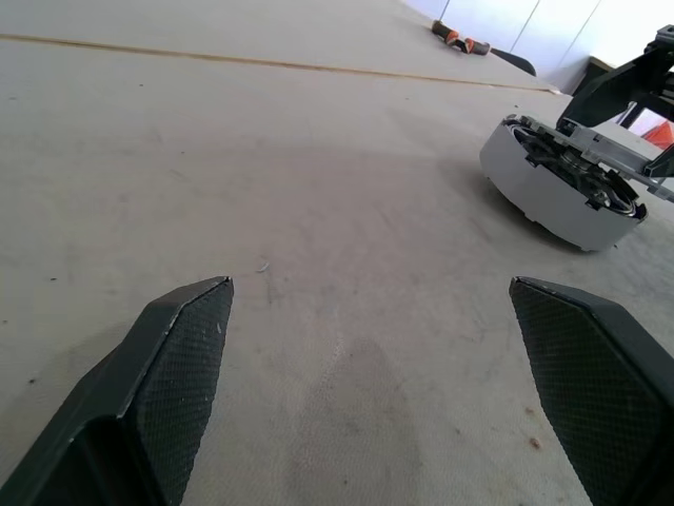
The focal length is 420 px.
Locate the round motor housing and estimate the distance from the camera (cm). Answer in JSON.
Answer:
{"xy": [565, 186], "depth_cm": 22.6}

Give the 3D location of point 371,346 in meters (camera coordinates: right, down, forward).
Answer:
(0.011, 0.031, 0.141)

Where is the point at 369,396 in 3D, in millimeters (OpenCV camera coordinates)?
(9, 43, 126)

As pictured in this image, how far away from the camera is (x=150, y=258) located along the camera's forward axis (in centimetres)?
13.7

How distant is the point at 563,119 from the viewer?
0.812ft

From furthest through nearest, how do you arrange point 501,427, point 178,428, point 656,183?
point 656,183 > point 501,427 > point 178,428

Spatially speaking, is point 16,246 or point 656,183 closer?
point 16,246

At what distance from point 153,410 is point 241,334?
65 millimetres

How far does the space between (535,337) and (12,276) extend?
0.461 feet

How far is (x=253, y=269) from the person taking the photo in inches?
5.86

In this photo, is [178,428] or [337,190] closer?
[178,428]

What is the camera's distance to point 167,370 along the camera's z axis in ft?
0.216

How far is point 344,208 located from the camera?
19.6 cm

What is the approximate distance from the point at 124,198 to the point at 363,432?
119 millimetres

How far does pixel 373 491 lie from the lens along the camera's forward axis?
0.346 ft

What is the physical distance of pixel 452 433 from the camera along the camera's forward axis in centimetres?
12.6

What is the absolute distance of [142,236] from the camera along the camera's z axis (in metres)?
0.143

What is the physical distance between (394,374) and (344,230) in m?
0.071
